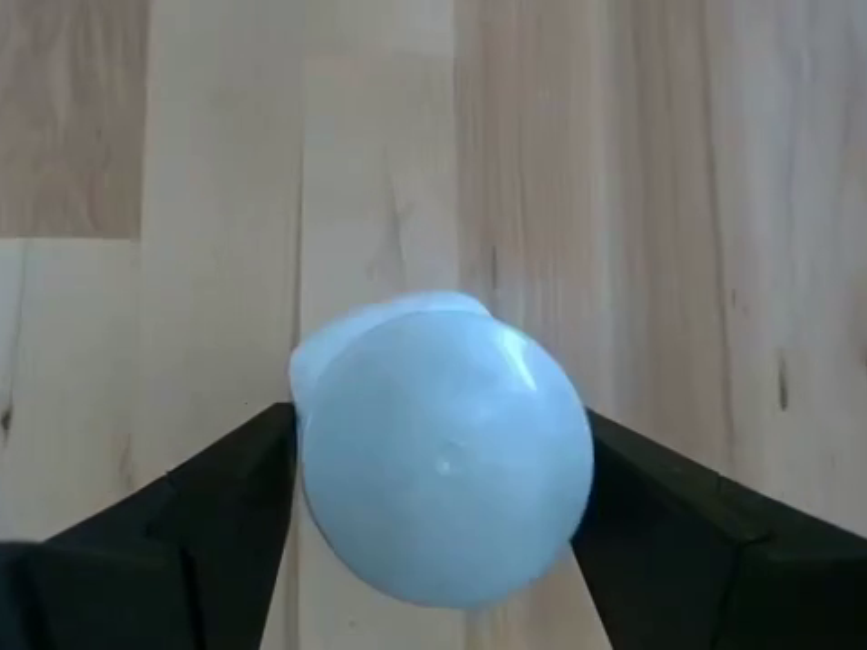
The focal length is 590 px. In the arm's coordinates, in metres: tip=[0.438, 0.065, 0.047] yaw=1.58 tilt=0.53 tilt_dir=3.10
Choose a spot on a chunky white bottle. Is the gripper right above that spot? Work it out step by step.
Chunky white bottle: at (445, 443)
Where the gripper would land: (427, 430)
Offset right in the image ≈ -0.002 m
Offset up in the image ≈ -0.001 m
Image right, in the arm's axes = (cos(yaw), sin(yaw)) = (cos(1.58), sin(1.58)) = (-0.009, 1.000)
Image up, in the arm's axes = (-sin(yaw), cos(yaw)) = (-1.000, -0.009)
Move = offset right × image right + offset up × image up = -0.002 × (-0.009, 1.000) + (-0.001) × (-1.000, -0.009) = (0.001, -0.002) m
Target = tip + move = (0.438, 0.065) + (0.001, -0.002) = (0.439, 0.063) m
Distance to move = √(0.001² + (-0.002)²) = 0.002 m
Lined up (within 0.02 m)? 0.002 < 0.02, so yes
